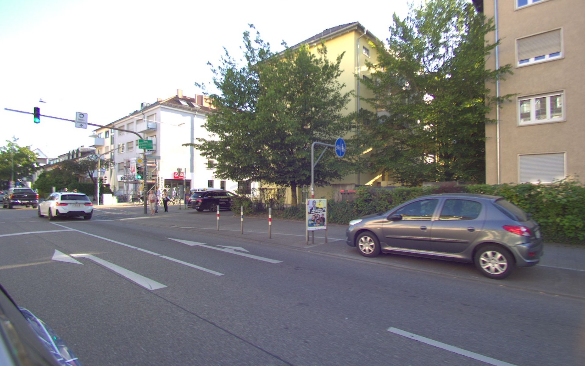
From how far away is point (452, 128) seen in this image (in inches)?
618

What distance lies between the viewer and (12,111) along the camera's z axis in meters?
15.7

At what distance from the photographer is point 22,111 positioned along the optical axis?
15961 millimetres

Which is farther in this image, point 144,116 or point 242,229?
point 144,116

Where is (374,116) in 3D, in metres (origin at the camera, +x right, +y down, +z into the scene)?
(6.43, -4.70, 22.49)

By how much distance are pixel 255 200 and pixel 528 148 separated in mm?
13379

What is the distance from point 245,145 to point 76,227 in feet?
28.4

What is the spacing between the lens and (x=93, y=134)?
5316cm

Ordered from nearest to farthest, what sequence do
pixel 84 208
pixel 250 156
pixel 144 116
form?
pixel 250 156 < pixel 84 208 < pixel 144 116

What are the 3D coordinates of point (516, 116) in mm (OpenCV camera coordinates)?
(10924, -3046, 14533)

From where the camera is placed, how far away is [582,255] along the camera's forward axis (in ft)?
22.0

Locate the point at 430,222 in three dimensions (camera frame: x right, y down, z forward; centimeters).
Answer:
(280, 78, 596)

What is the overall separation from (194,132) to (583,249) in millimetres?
41571

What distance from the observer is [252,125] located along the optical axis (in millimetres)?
12894

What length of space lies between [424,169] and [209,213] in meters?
13.0

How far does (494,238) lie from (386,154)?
14863 mm

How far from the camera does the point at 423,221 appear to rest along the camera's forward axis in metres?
6.06

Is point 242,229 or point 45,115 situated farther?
point 45,115

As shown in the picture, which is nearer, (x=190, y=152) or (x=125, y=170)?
(x=190, y=152)

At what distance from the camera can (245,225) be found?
495 inches

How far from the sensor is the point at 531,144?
14.1 meters

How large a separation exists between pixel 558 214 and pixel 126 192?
4188cm

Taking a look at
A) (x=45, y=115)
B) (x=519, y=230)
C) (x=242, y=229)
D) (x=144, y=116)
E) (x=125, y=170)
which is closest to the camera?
(x=519, y=230)
